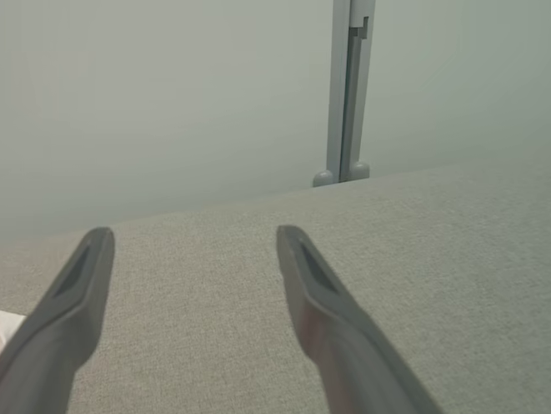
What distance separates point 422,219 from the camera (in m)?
0.42

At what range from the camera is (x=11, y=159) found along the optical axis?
1.982 ft

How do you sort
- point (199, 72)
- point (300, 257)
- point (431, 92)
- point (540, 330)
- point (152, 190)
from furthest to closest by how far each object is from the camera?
1. point (431, 92)
2. point (152, 190)
3. point (199, 72)
4. point (540, 330)
5. point (300, 257)

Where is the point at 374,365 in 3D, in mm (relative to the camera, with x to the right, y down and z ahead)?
(16, 26, 71)

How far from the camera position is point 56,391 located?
6.4cm

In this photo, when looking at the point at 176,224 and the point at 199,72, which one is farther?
the point at 199,72

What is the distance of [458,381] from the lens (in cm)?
26.2

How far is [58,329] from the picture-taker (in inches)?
2.67

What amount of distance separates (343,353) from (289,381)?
201 mm

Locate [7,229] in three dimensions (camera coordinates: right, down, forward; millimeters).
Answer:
(-468, 39, 655)

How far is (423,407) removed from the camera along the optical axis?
6.5 cm

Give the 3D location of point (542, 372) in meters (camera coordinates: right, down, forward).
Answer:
(0.158, 0.099, 0.269)

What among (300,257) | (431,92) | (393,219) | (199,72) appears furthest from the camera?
(431,92)

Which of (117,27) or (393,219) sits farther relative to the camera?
(117,27)

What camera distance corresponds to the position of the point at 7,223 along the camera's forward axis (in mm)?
651

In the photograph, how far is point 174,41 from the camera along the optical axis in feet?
2.01

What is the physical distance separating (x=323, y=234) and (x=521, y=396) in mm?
192

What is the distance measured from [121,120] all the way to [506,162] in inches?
21.16

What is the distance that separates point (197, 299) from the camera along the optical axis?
0.32 meters

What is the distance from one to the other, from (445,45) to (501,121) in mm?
219

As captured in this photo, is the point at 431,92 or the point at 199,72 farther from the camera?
the point at 431,92

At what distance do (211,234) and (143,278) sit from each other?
88 mm

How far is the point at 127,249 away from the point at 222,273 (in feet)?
0.36
